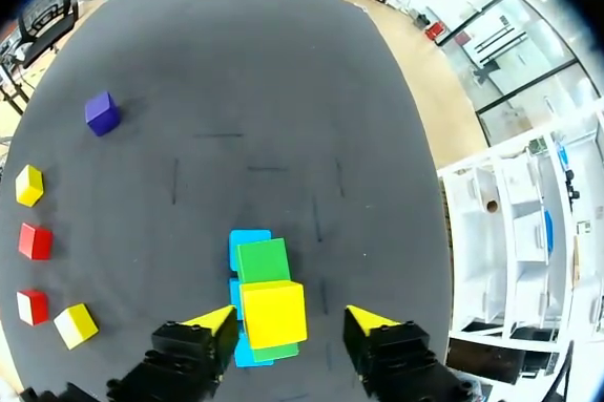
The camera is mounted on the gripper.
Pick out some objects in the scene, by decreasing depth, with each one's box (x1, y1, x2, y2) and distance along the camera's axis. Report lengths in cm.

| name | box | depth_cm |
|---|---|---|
| blue cube | [229, 229, 272, 272] | 15.7 |
| blue cube | [229, 278, 243, 321] | 15.6 |
| blue cube | [234, 331, 274, 367] | 14.4 |
| green cube | [237, 238, 291, 283] | 13.2 |
| green cube | [252, 343, 298, 363] | 12.8 |
| yellow cube | [241, 280, 307, 350] | 10.1 |

